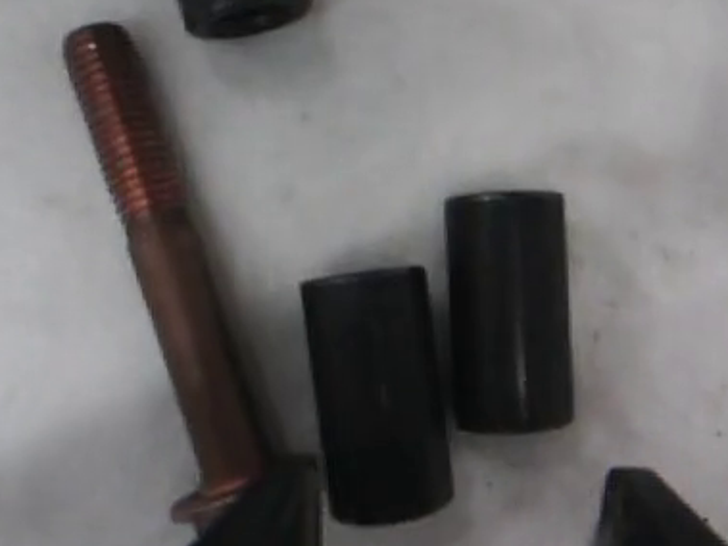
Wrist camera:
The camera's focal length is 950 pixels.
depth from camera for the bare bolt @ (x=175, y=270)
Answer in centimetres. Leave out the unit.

13.3

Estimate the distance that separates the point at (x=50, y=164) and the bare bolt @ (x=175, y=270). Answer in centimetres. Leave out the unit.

2.4

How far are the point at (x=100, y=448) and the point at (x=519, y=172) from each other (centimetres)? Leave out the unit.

7.4

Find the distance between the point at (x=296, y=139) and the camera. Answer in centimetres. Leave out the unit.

14.3

